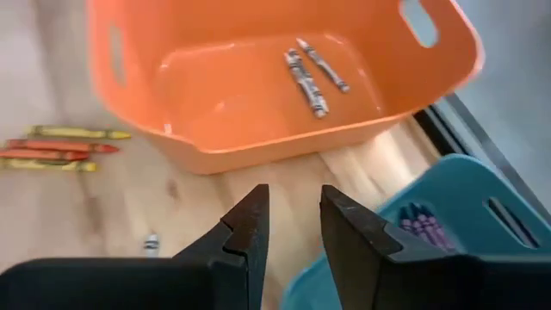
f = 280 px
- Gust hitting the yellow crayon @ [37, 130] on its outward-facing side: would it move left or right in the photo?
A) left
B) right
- B) right
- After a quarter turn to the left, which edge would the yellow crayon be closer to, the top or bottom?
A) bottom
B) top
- A) bottom
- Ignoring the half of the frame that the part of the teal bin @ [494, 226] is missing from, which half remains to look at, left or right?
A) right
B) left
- A) right
